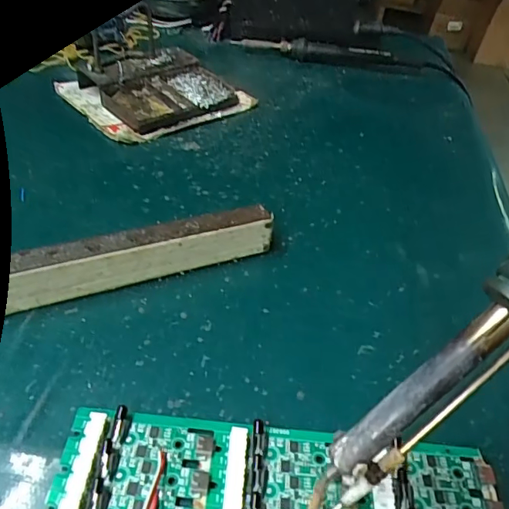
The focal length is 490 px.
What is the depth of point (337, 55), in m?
0.574
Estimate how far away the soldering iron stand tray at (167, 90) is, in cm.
46.3
